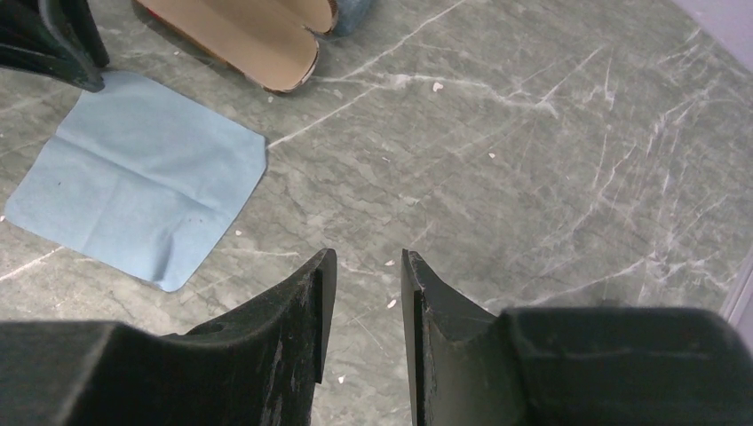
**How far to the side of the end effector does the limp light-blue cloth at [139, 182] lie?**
With respect to the gripper tips, the lateral displacement of the limp light-blue cloth at [139, 182] is 6.8 inches to the left.

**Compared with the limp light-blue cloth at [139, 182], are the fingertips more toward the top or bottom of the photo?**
The fingertips are closer to the bottom edge than the limp light-blue cloth at [139, 182].

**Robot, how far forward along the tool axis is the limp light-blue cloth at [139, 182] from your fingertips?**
The forward distance from the fingertips along the gripper's axis to the limp light-blue cloth at [139, 182] is 4.5 inches.

